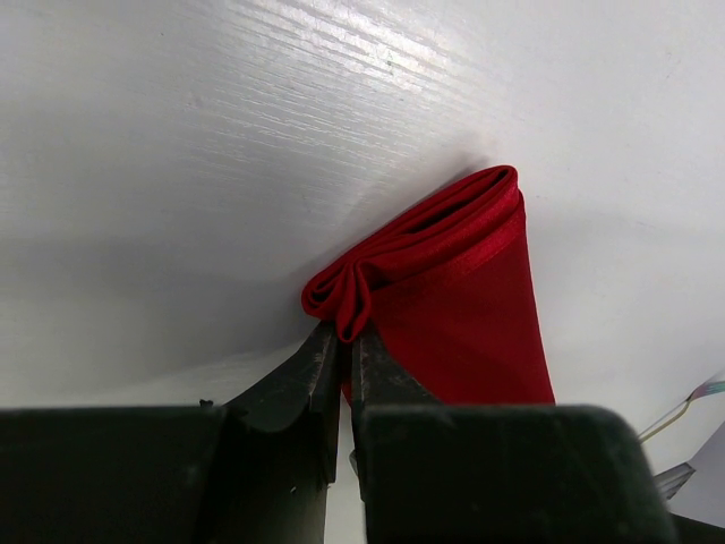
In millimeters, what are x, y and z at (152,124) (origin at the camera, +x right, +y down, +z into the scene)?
(-46, -33, 95)

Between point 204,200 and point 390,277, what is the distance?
0.062m

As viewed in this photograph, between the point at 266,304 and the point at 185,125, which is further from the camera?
the point at 266,304

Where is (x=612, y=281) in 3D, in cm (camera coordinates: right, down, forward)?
(13.3, 0.2, 23.8)

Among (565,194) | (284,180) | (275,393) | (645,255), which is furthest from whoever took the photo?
(645,255)

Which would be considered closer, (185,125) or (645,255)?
(185,125)

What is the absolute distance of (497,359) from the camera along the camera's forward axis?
189 mm

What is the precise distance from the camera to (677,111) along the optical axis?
186 millimetres

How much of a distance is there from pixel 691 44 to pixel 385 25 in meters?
0.136

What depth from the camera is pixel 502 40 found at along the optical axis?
12.6 centimetres

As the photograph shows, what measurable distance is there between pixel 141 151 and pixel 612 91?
158mm

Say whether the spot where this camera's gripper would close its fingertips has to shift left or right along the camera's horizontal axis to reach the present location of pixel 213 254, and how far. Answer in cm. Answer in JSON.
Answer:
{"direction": "left", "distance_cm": 3.5}

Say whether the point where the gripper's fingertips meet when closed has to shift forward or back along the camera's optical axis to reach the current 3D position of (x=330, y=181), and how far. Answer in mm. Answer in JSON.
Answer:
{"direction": "back", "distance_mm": 26}

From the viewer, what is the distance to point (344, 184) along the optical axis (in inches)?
4.98

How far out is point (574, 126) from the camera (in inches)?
6.27

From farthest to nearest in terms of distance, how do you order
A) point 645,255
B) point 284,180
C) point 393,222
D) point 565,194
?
point 645,255, point 565,194, point 393,222, point 284,180

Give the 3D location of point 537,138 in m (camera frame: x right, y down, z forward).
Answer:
(0.060, -0.049, 0.154)

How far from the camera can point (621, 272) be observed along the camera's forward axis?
0.237 meters

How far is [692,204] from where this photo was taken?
236 mm

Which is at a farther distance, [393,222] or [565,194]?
[565,194]

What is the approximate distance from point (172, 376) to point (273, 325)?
0.033 m

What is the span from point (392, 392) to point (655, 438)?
526 millimetres

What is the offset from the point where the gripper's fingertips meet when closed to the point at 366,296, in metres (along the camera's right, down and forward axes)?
(0.006, -0.011, -0.013)

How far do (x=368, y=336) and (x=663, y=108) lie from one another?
0.520ft

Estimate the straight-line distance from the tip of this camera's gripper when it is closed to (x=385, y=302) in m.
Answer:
0.015

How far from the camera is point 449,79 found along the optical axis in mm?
125

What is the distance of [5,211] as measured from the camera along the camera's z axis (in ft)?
0.298
